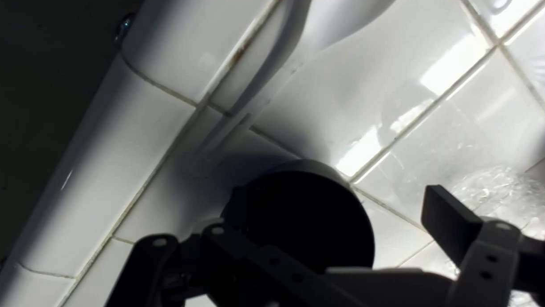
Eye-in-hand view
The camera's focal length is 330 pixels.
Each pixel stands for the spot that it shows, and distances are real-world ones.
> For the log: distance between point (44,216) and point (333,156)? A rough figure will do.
It's about 172 mm.
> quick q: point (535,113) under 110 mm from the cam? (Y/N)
N.
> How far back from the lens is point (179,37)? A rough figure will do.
Its depth is about 141 mm.
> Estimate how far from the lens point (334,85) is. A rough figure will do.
Maybe 166 mm.
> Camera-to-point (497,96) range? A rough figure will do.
Around 188 mm.
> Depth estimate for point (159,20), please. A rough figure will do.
Approximately 138 mm.
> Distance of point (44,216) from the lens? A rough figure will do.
That's 189 mm.
